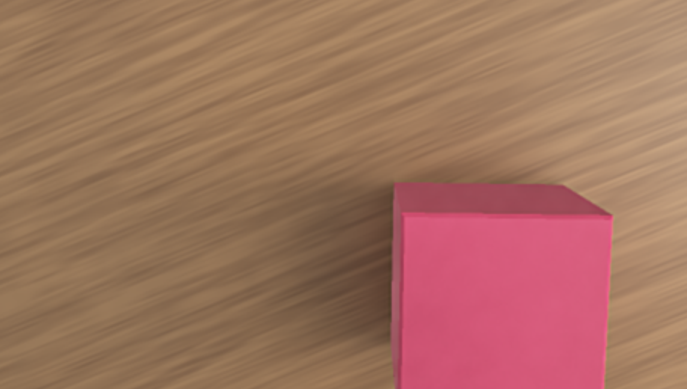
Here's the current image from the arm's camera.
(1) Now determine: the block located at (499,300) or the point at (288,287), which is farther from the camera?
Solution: That would be the point at (288,287).
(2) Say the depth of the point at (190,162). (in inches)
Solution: That's 7.8 inches.
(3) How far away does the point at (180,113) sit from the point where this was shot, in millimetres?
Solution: Depth: 196 millimetres.
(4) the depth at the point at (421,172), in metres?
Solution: 0.196 metres or so.
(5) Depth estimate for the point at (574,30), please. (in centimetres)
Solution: About 18.9 centimetres from the camera.
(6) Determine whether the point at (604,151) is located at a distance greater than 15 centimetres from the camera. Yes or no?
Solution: yes
